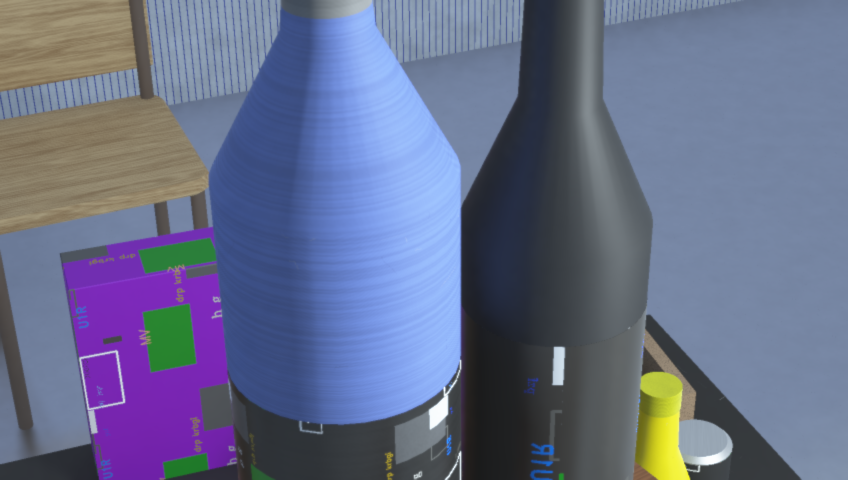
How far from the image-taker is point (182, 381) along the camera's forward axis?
1226 mm

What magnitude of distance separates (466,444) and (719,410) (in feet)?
2.562

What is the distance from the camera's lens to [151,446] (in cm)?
124.9

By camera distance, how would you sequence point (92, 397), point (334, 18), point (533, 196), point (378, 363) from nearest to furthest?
point (334, 18) → point (378, 363) → point (533, 196) → point (92, 397)

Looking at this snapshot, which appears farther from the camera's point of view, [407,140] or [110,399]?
[110,399]

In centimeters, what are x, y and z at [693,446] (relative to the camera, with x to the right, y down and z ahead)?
(20.2, 15.5, 109.1)

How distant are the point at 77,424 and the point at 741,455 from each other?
178.9cm

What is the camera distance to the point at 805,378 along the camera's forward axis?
289.3 cm

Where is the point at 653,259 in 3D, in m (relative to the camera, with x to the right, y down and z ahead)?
(0.520, 0.044, 3.287)

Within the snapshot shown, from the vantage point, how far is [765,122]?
387.5cm

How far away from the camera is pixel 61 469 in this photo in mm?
1285

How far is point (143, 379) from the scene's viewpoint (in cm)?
121.3

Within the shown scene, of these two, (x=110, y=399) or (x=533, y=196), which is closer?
(x=533, y=196)

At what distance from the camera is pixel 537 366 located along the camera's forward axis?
56.3 cm

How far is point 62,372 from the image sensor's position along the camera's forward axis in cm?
294.4

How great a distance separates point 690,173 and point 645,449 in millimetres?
2694

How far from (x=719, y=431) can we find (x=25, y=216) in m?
1.745
